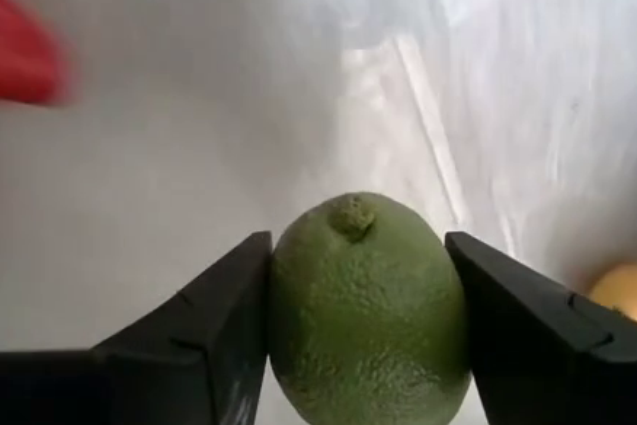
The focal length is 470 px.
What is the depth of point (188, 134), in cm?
15.2
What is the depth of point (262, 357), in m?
0.09
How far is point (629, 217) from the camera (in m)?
0.22
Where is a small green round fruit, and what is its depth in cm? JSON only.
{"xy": [365, 309], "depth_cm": 7.9}
